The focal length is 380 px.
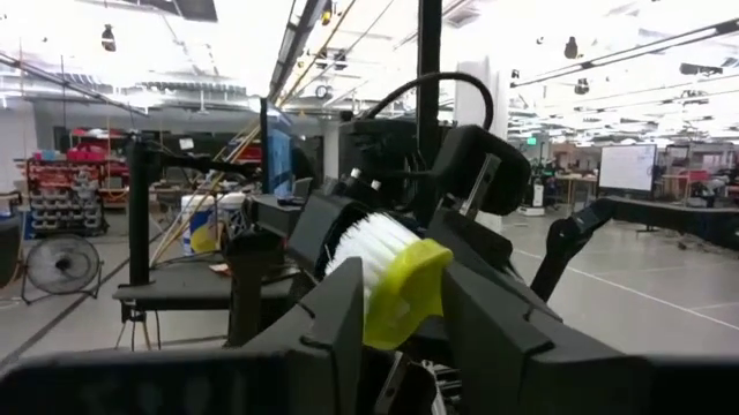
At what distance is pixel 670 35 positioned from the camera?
399.4cm

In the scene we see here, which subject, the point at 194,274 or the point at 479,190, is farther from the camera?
the point at 194,274

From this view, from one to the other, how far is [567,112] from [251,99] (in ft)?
13.70

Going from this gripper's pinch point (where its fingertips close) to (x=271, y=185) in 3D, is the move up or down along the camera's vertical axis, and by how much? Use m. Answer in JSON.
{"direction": "up", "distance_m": 0.087}

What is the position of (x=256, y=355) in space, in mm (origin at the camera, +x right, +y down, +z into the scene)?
(-11, 14, 36)

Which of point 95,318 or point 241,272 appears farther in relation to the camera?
point 95,318

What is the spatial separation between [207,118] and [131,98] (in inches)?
37.24

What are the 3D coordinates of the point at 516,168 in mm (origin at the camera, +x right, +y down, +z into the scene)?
(92, -27, 239)

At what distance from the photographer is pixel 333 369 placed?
0.06 m

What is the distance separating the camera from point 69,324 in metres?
2.84

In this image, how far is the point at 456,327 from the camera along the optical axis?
0.300 ft

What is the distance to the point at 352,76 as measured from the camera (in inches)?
198.48

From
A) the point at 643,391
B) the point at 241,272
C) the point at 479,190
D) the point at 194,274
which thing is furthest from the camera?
the point at 194,274

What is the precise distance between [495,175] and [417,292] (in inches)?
5.57

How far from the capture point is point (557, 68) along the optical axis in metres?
4.72

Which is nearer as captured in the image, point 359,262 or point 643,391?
point 643,391

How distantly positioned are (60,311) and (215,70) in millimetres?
3156

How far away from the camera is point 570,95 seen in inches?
189.80

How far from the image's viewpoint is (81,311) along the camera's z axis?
3.03m

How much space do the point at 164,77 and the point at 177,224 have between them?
4368 mm

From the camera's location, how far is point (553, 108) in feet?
16.21

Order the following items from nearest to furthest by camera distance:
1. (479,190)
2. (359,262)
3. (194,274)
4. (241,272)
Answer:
(359,262)
(479,190)
(241,272)
(194,274)

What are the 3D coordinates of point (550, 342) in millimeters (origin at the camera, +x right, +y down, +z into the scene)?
(29, 22, 61)

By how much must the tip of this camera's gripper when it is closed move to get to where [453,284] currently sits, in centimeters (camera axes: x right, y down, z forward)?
(1.0, -0.1, -1.6)

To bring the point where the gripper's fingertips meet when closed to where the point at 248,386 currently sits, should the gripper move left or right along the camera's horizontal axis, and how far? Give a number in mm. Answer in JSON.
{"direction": "left", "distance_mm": 22}

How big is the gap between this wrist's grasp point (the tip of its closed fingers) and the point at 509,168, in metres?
0.16

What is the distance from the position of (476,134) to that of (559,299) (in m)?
3.65
